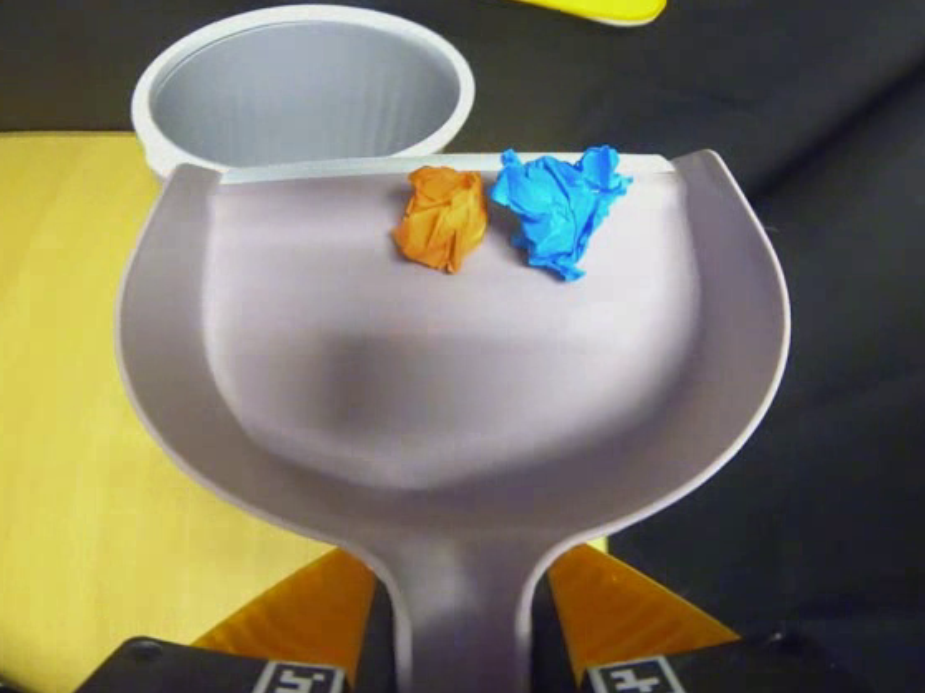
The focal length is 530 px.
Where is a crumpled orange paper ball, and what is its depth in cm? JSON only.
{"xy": [441, 216], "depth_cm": 17.8}
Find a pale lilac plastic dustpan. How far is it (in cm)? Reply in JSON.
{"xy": [455, 390], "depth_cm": 16.8}
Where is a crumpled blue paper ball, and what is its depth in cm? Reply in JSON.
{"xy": [561, 208], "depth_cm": 17.6}
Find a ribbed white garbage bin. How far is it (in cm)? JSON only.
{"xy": [302, 88], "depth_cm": 38.9}
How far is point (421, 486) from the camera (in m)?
0.150
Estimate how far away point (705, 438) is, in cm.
13.2
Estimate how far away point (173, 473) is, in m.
0.345
